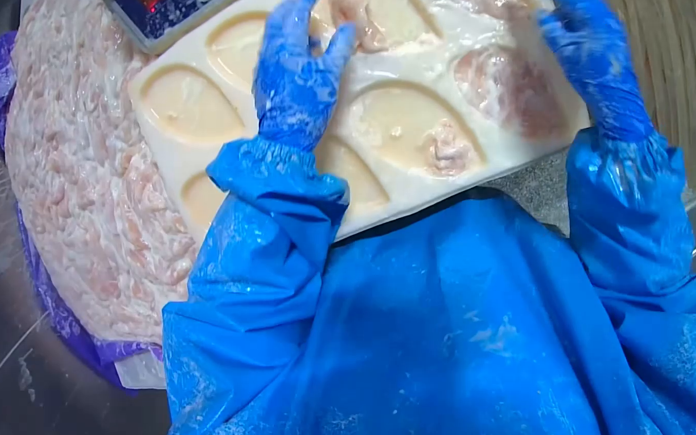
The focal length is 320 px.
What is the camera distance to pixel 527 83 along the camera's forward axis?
0.879ft

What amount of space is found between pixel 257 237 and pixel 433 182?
0.19 metres

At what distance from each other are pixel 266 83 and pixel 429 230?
23.9 centimetres

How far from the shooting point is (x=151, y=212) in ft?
1.25

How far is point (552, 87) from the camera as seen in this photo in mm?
265

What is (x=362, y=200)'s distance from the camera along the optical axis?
34.2 centimetres

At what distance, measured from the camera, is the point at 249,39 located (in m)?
0.28

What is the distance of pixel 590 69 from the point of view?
6.42 inches

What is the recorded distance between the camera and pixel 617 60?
0.481 ft

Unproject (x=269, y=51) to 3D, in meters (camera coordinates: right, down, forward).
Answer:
(-0.064, -0.123, 0.212)

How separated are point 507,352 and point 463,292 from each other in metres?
0.07

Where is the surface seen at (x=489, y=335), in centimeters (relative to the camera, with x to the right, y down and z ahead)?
(8.9, 7.9, 18.1)

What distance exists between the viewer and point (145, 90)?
1.006 ft

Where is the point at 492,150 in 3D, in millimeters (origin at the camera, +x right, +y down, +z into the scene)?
(148, -70, 299)

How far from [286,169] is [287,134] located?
0.03 m

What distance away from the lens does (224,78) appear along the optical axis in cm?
30.1

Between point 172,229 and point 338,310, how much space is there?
0.25 meters

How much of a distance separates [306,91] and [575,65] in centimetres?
20.5
